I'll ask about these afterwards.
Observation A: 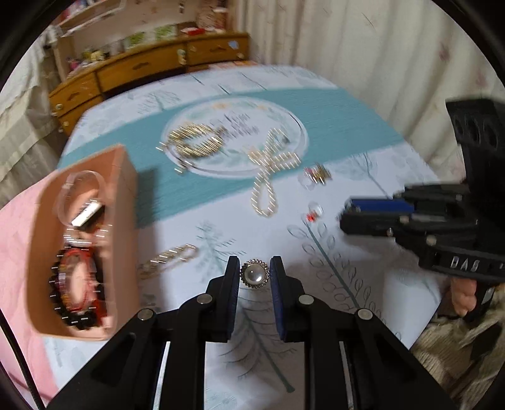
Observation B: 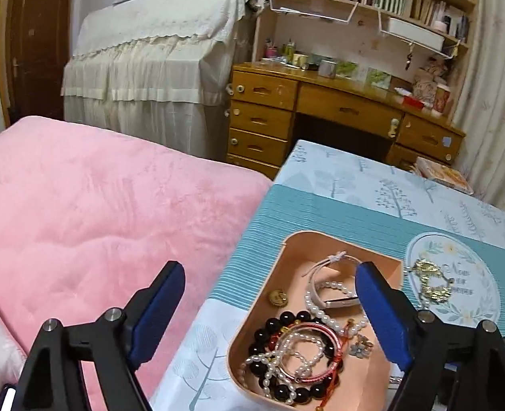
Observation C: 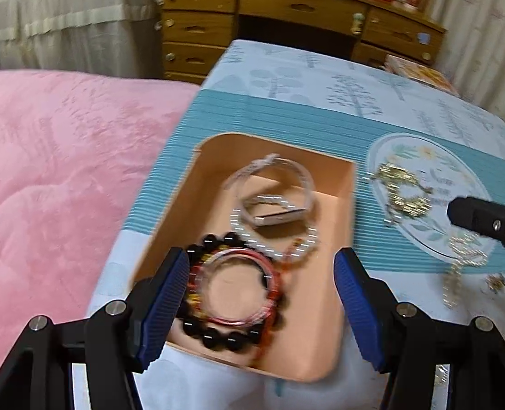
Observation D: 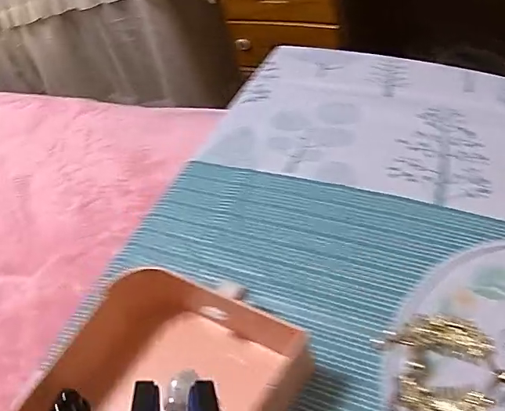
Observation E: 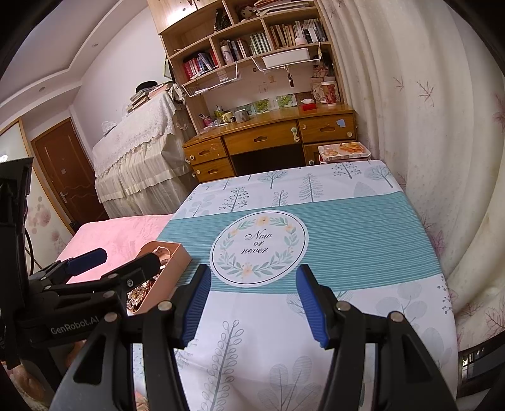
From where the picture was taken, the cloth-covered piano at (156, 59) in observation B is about 109 cm away.
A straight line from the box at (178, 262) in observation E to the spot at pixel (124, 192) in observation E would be 174 cm long.
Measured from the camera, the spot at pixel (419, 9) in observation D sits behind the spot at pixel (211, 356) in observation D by 72 cm.
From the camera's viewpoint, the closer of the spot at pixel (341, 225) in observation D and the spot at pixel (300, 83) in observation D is the spot at pixel (341, 225) in observation D.
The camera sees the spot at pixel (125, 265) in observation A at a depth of 12 cm.
